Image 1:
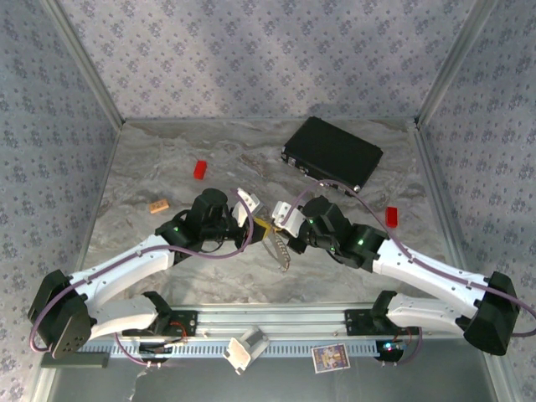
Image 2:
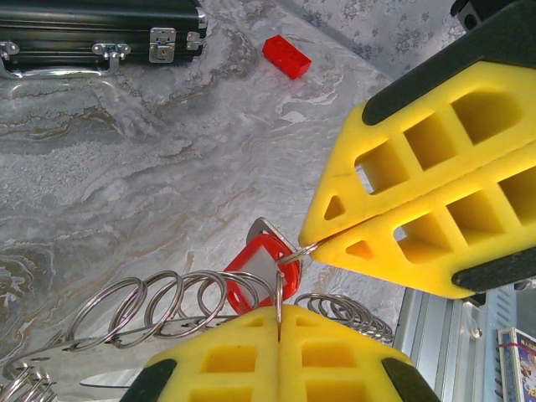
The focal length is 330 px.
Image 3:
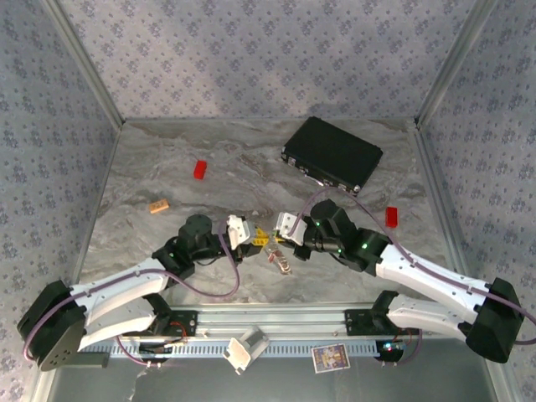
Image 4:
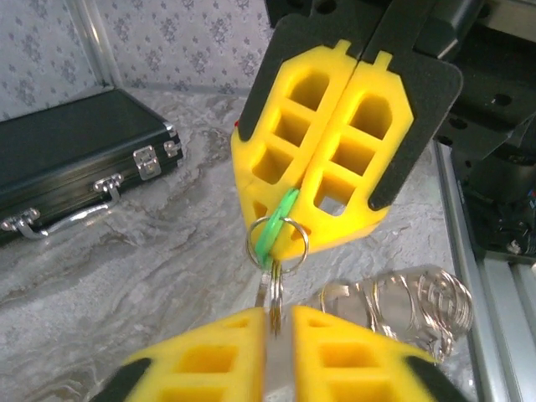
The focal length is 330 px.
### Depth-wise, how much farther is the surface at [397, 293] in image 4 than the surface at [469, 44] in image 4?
18.6 centimeters

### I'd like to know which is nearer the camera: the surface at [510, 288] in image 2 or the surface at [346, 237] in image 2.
The surface at [346, 237] in image 2

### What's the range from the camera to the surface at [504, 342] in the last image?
26.0 centimeters

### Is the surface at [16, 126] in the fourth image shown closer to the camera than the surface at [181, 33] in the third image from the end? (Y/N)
N

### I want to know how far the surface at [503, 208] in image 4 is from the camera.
35.6 centimeters

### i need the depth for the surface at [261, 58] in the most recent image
67.5 centimeters

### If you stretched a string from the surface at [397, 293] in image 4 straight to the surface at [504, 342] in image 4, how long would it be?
8.7 centimeters

